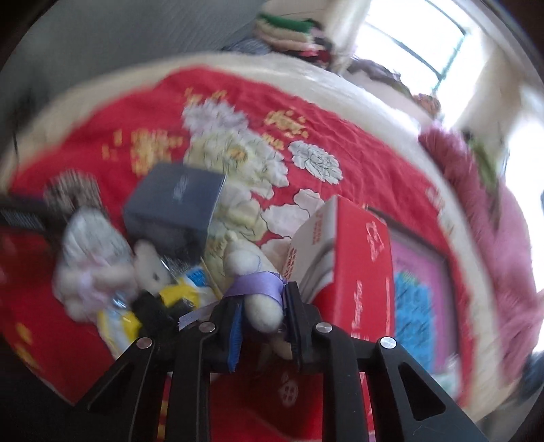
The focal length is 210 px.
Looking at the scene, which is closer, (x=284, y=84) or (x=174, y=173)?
(x=174, y=173)

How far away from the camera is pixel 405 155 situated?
0.593m

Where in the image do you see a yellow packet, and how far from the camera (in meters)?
[177,296], 0.126 meters

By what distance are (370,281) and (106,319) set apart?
0.182 m

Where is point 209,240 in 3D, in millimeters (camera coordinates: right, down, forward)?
(-60, 8, 210)

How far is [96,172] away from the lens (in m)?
0.196

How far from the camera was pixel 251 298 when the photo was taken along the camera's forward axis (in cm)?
9.8

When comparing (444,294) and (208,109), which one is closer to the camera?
(444,294)

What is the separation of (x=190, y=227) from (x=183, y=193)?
3.5cm

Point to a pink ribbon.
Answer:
[86, 281]

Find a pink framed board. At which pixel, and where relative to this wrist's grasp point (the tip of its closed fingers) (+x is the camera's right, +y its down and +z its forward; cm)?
[418, 292], offset (22.3, 5.3, 11.5)

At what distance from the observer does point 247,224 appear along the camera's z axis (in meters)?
0.226

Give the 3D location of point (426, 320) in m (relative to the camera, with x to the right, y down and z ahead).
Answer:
(0.232, 0.129, 0.221)

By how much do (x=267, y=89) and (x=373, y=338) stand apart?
22.41 inches

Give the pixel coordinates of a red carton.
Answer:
(360, 272)

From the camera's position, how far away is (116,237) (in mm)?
141

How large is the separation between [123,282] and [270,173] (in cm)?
22.9

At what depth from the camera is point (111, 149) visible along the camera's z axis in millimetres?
223

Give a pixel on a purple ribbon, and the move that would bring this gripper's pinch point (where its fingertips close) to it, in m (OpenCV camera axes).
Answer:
(258, 289), offset (-0.006, -0.008, -0.028)

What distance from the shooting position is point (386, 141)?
598 mm

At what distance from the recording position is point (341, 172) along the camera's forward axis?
0.353 m

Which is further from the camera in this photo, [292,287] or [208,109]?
[208,109]
